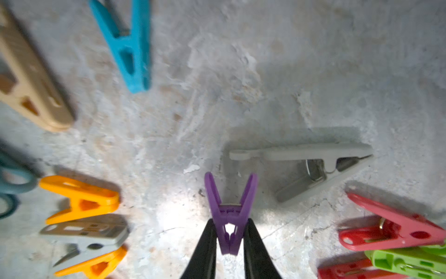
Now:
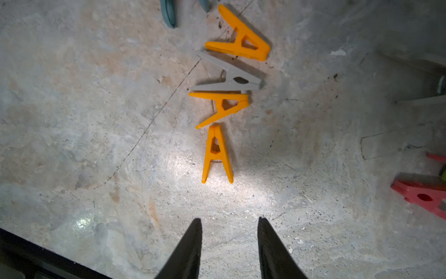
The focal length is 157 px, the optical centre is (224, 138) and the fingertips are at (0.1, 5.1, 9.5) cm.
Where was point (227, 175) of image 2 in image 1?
out of view
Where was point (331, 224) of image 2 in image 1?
out of view
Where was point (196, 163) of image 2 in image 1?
out of view
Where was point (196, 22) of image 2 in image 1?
[39, 193]
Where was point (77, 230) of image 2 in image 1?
out of view
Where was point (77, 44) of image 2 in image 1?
out of view
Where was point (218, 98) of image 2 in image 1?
[86, 267]
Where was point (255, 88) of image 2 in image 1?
[113, 248]
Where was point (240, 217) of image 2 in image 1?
out of view
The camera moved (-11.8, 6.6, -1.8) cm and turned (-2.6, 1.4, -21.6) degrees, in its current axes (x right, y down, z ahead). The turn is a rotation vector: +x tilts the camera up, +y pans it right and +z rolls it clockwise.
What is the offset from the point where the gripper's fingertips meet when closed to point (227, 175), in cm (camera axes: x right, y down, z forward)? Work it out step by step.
In image 1: out of view, so can't triangulate
Depth by eye ≈ 14.3 cm
Right of the camera ≈ 0.2 cm
Down from the camera ≈ 3.2 cm
From the fingertips = (right, down, depth) − fingertips = (0.2, 3.2, 14.3) − (0.1, 5.1, 9.5) = (0.1, -1.9, 4.8) cm
Between the fingers? no
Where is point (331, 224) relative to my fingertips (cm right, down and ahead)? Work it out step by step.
In image 1: out of view, so can't triangulate
Depth by eye ≈ 14.6 cm
Right of the camera ≈ 10.0 cm
Down from the camera ≈ 7.5 cm
From the fingertips = (right, down, depth) − fingertips = (10.0, 7.5, 14.6) − (0.1, 5.1, 9.5) = (9.9, 2.4, 5.1) cm
Between the fingers? no
